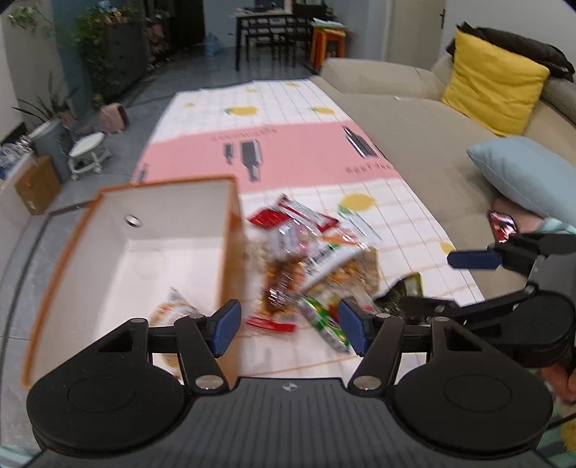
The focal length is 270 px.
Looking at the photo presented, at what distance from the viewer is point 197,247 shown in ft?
1.266

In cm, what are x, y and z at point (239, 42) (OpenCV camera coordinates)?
(-59.9, -237.3, 253.8)

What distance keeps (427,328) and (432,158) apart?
2.067 feet

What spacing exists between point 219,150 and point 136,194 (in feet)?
0.982

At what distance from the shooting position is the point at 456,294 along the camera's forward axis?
331 millimetres

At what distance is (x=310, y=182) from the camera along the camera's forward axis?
0.497m

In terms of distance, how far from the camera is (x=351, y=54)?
2.201 metres

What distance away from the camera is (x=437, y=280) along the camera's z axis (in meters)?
0.349

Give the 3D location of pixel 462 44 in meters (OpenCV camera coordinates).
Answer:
(0.696, -0.790, 0.684)

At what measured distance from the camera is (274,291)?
0.323 m

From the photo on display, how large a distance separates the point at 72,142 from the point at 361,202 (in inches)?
71.40

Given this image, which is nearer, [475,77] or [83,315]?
[83,315]

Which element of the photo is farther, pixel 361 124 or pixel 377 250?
pixel 361 124

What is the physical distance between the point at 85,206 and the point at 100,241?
1.080m

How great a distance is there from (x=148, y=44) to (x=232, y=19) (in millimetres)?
1417

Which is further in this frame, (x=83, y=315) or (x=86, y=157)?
(x=86, y=157)

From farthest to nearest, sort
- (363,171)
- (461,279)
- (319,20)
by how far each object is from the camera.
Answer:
(319,20) > (363,171) > (461,279)

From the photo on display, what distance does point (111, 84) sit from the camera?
6.664 feet

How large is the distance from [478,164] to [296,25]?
10.375ft

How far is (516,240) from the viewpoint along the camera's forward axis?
15.2cm

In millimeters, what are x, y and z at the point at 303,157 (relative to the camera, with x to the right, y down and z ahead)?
(31, -177, 554)

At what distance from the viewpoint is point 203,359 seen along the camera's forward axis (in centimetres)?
7.0

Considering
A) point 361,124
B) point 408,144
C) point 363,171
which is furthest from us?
point 361,124
